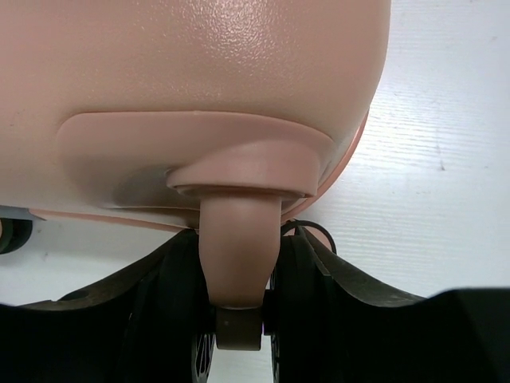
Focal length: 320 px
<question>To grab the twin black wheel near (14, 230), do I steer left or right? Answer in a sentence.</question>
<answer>To grasp the twin black wheel near (14, 230), the jaws have to slide left.</answer>
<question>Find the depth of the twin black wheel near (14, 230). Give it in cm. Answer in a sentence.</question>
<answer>The twin black wheel near (14, 230) lies at roughly 29.3 cm from the camera.</answer>
